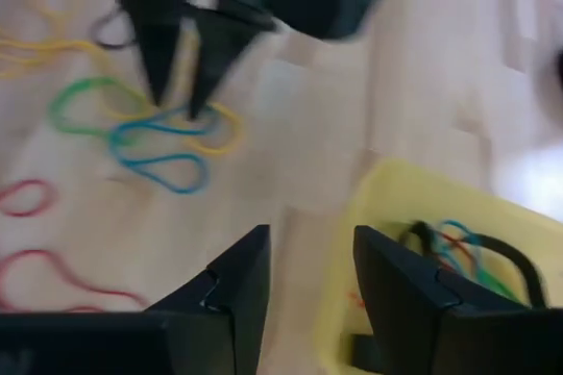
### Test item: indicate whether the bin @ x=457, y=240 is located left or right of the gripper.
right

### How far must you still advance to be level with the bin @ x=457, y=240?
0.116 m

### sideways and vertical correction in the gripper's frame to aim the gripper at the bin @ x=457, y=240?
right by 0.109 m, down by 0.064 m

